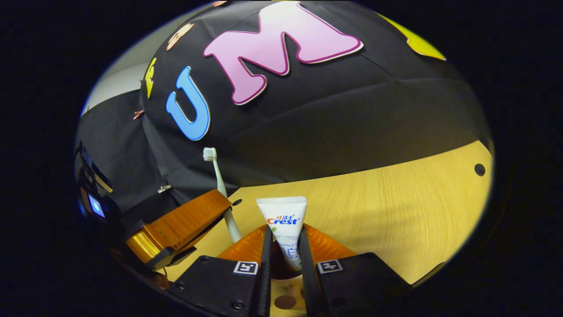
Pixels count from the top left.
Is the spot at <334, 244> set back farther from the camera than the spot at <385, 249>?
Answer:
no
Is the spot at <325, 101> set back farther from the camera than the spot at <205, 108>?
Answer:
no
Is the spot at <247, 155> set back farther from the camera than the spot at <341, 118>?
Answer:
yes
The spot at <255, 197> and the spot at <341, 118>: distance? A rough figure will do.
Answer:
416 millimeters
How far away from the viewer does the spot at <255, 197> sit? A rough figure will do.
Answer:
513 millimeters
